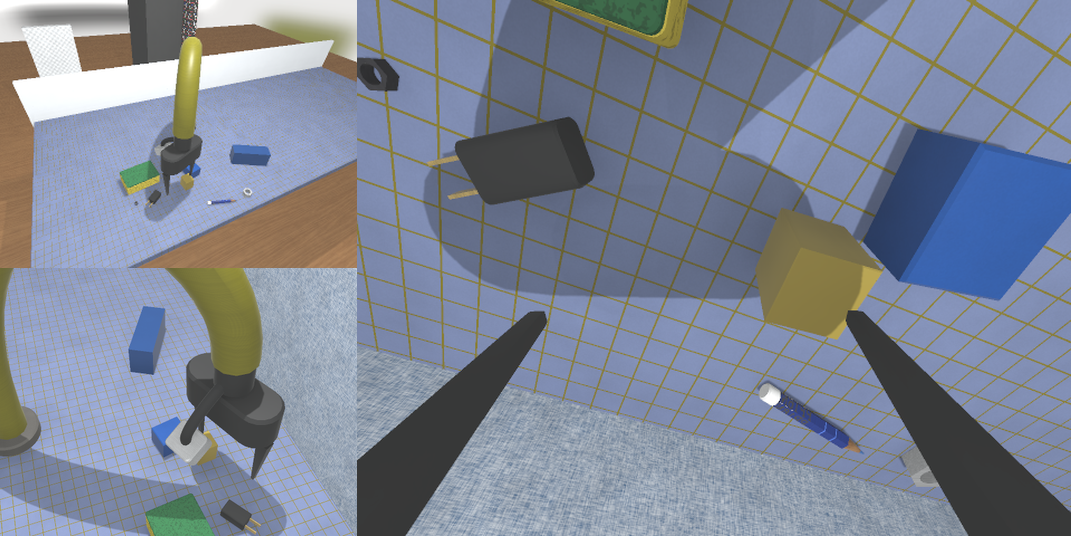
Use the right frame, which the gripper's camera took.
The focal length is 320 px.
Query: Estimate the camera's range to the nut @ (370, 77). (in centimetres) Return JSON.
Result: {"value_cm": 11.1}
Query: Give me the range from the camera to pixel (771, 207). (in centimetres) Return JSON.
Result: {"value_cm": 13.5}
Query: Camera distance of the plug @ (523, 162) (centimetres)? Return JSON.
Result: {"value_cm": 10.8}
Query: Please report the distance between the lens and the pencil @ (806, 418). (in centimetres) Return JSON.
Result: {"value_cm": 19.0}
Query: If I drew a straight line from the pencil @ (806, 418) to pixel (470, 254), how long would it be (centimetres)? Return JSON.
Result: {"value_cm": 19.9}
Query: Which sits further from the lens, pixel (452, 264) or the block @ (968, 215)? Return JSON.
Result: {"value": "pixel (452, 264)"}
Query: I need to know which of pixel (470, 254) and pixel (987, 35) is farther from the camera. Return JSON.
Result: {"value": "pixel (470, 254)"}
